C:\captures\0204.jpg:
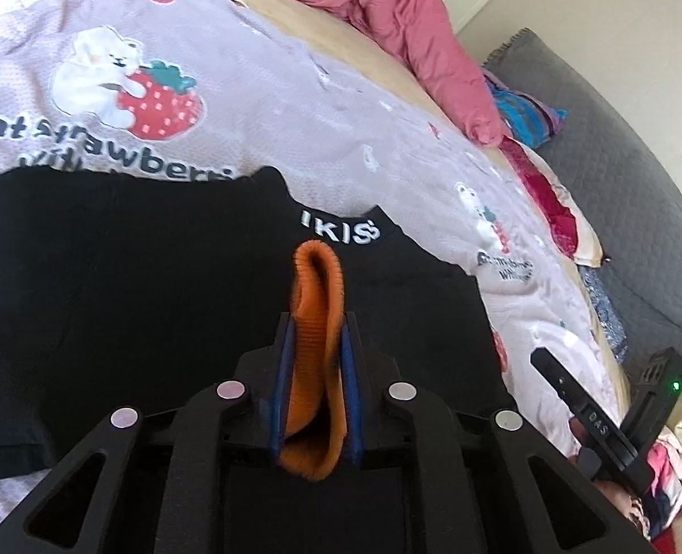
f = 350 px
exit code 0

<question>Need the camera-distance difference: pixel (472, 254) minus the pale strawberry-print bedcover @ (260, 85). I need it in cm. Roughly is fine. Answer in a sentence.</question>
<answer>That's about 12 cm.</answer>
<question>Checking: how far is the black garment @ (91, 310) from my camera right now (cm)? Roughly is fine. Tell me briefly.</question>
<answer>13 cm.</answer>
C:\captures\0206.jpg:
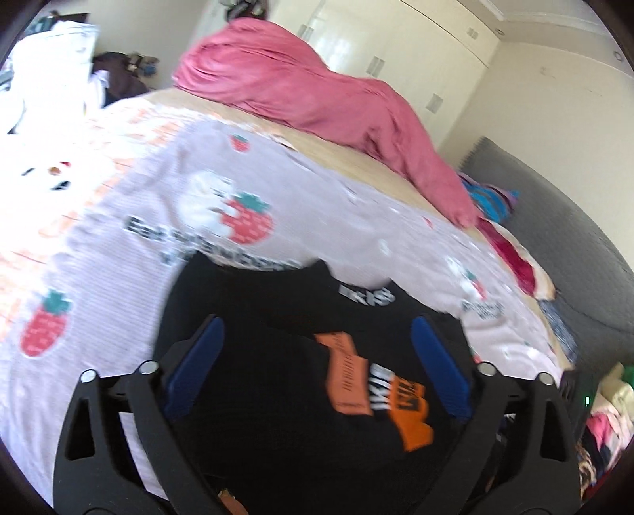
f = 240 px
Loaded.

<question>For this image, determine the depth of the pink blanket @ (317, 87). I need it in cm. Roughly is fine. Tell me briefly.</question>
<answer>Roughly 87 cm.</answer>
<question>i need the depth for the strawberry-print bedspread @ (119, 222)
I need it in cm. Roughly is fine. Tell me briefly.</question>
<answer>Looks like 21 cm.</answer>
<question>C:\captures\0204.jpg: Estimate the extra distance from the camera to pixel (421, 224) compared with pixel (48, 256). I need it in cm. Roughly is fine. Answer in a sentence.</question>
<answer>That's about 29 cm.</answer>
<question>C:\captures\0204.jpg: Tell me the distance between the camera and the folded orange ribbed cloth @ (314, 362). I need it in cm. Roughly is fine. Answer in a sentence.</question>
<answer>The depth is 11 cm.</answer>
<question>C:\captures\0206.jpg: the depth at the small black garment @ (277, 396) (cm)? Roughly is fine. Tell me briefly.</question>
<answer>Around 17 cm.</answer>
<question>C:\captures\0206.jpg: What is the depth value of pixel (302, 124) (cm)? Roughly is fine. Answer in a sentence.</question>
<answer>I'd estimate 96 cm.</answer>
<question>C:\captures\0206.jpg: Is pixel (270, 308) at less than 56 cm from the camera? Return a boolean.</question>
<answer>true</answer>
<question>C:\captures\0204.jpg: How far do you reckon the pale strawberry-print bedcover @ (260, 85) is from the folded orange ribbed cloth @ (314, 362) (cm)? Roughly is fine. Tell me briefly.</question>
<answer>About 35 cm, straight-line.</answer>
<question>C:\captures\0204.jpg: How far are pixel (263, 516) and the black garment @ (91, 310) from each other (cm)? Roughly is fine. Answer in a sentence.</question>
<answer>I'd say 13 cm.</answer>
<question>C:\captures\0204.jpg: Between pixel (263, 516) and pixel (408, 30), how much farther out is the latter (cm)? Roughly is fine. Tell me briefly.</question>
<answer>81 cm, approximately.</answer>
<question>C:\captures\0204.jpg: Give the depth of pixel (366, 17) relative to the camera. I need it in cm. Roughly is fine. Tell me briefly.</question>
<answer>Looks like 94 cm.</answer>
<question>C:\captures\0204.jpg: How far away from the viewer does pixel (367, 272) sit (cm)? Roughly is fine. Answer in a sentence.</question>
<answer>Its depth is about 30 cm.</answer>
